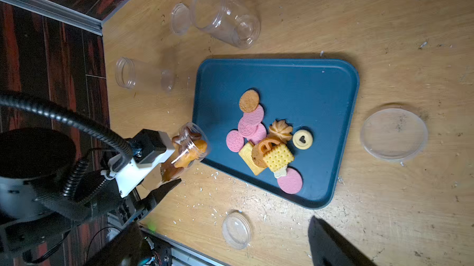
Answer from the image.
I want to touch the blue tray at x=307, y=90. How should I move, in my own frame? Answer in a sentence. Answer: The blue tray is 13.4 centimeters right, 1.2 centimeters up and 22.2 centimeters forward.
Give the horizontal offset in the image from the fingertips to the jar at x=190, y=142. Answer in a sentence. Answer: It comes to 5.3 centimeters left.
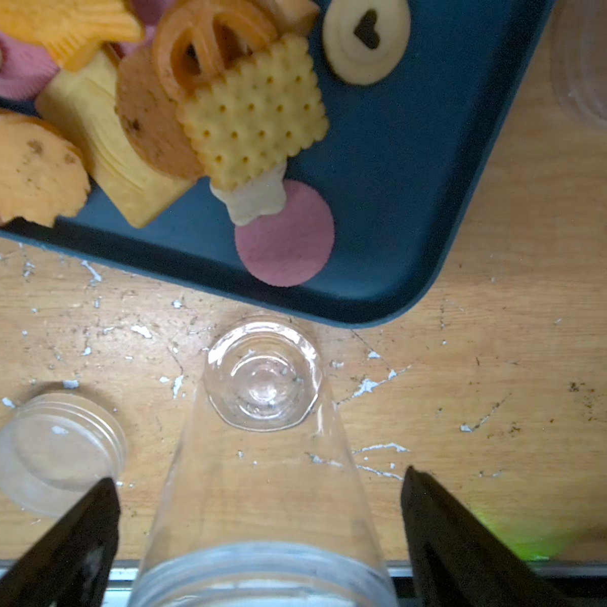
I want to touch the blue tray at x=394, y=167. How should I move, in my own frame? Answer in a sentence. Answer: The blue tray is 5.5 centimeters right, 7.1 centimeters up and 8.6 centimeters forward.
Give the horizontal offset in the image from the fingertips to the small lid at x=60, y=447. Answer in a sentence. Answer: It comes to 11.1 centimeters left.
